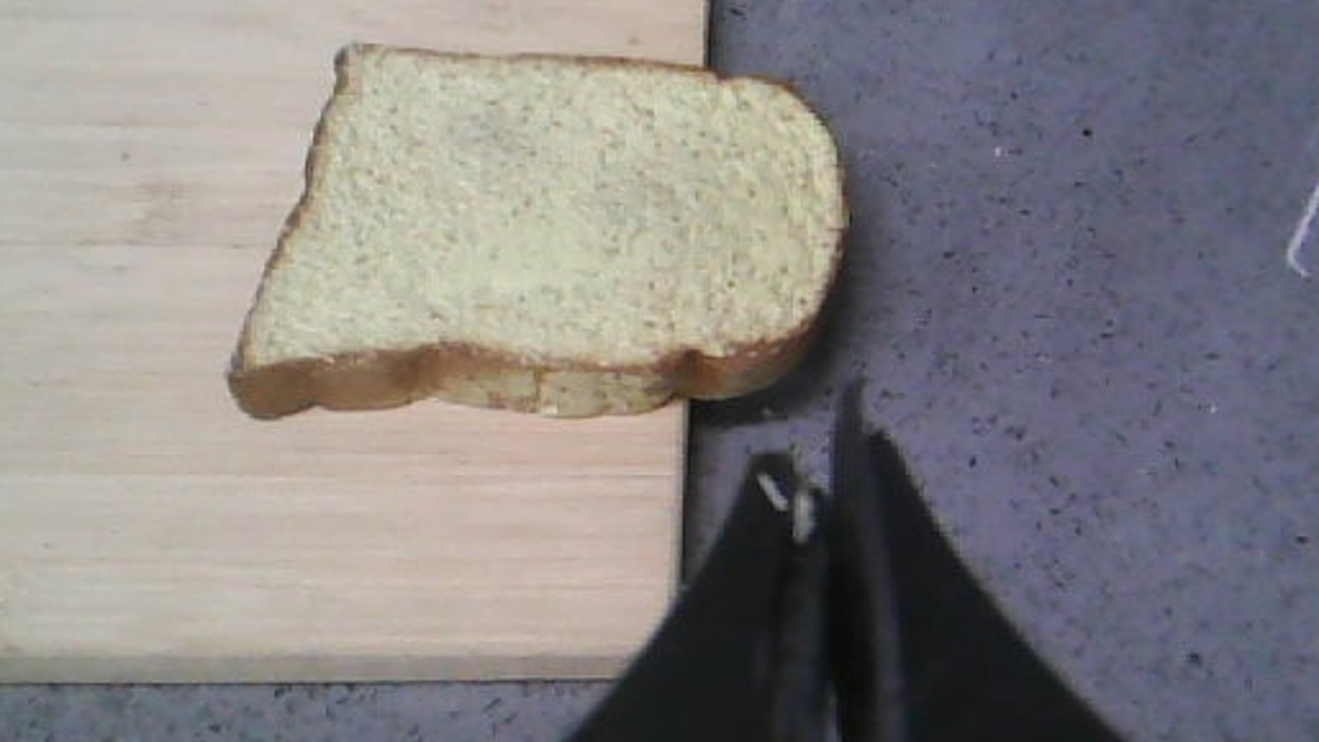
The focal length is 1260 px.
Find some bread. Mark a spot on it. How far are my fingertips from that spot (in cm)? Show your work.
Where the fingertips would meet: pixel (832, 545), depth ~ 11.7 cm
Bread: pixel (555, 232), depth ~ 32.3 cm
Ahead = object depth - fingertip depth = 32.3 - 11.7 = 20.6 cm
Right of the fingertips ~ -6.6 cm
Down from the fingertips ~ -2.3 cm
Total distance = sqrt(ahead**2 + right**2 + down**2) = sqrt(20.6**2 + (-6.6)**2 + (-2.3)**2) = 21.8 cm
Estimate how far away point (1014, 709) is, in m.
0.07
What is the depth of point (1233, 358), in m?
0.35
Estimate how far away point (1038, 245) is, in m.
0.37
